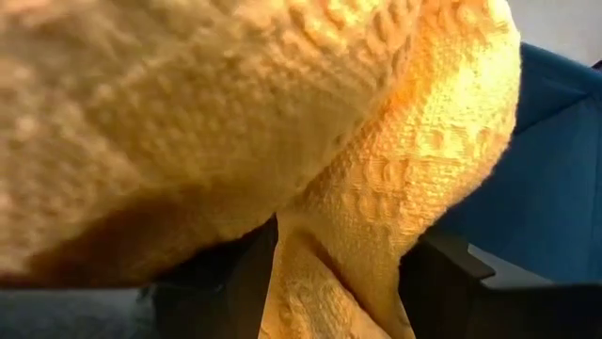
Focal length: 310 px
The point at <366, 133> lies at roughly 3.2 in from the camera.
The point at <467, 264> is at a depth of 2.5 in.
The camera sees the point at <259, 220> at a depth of 3.0 in.
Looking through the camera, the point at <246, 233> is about 3.0 in away.
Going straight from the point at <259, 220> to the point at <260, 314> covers 1.1 in.
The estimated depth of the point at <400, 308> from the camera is 3.3 in.
